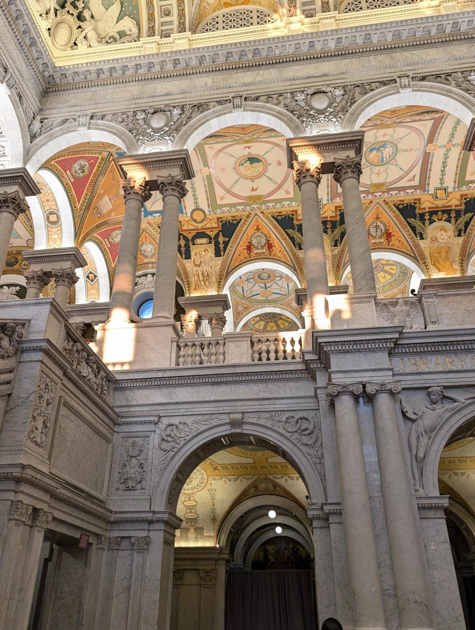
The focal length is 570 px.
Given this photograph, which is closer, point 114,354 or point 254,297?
point 114,354

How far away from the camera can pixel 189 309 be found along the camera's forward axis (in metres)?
16.6

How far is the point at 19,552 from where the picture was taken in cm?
552

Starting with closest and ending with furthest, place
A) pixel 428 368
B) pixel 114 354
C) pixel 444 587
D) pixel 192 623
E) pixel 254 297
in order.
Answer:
pixel 444 587 < pixel 428 368 < pixel 114 354 < pixel 192 623 < pixel 254 297

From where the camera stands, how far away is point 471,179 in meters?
15.9

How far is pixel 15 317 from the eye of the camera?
652 centimetres

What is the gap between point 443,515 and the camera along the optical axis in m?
6.95

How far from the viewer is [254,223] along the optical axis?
56.3 ft

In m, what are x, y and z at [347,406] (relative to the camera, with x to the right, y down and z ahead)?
(1.46, 1.22, 7.52)

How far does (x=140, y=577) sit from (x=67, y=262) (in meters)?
8.61

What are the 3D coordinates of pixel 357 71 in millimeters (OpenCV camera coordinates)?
(2568, -5202, 12188)

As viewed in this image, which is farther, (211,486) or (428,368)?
(211,486)

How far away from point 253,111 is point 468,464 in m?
8.51

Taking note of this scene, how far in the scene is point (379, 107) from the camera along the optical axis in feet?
39.1

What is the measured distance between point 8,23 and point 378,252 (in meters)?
11.2

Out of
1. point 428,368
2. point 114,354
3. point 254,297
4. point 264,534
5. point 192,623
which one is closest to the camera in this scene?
point 428,368

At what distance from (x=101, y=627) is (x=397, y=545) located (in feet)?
12.9

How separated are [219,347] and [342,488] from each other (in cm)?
317

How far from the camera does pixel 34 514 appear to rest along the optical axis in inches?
232

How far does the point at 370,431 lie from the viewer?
7478 millimetres

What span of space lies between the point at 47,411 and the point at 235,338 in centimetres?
364

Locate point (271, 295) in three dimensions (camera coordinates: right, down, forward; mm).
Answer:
(1188, -680, 19765)
